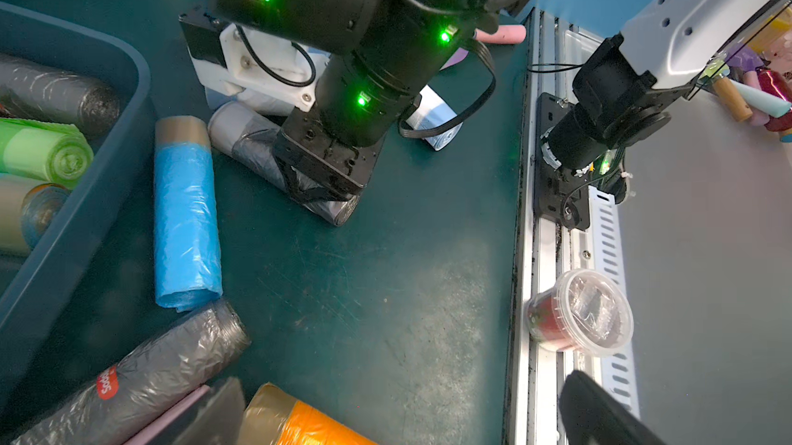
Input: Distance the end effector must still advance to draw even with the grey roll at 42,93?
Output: ~0.19m.
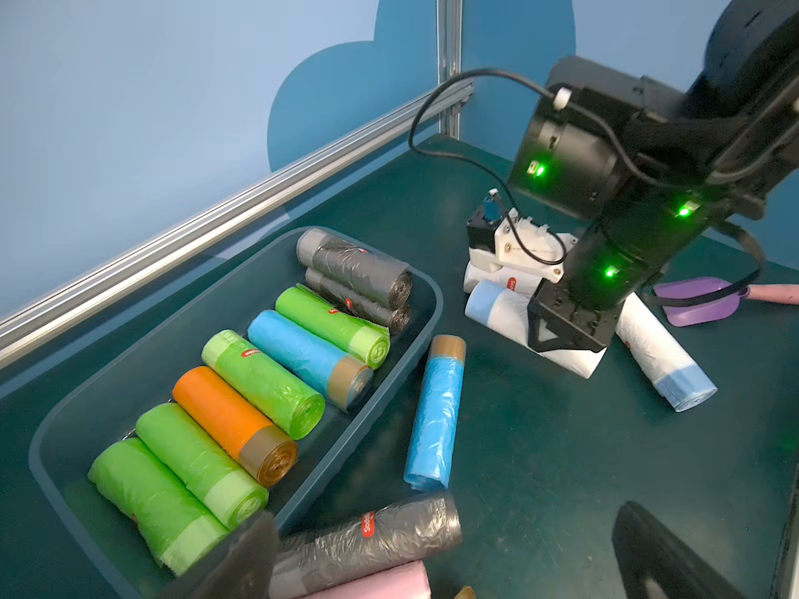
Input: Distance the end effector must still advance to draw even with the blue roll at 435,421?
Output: ~0.18m.
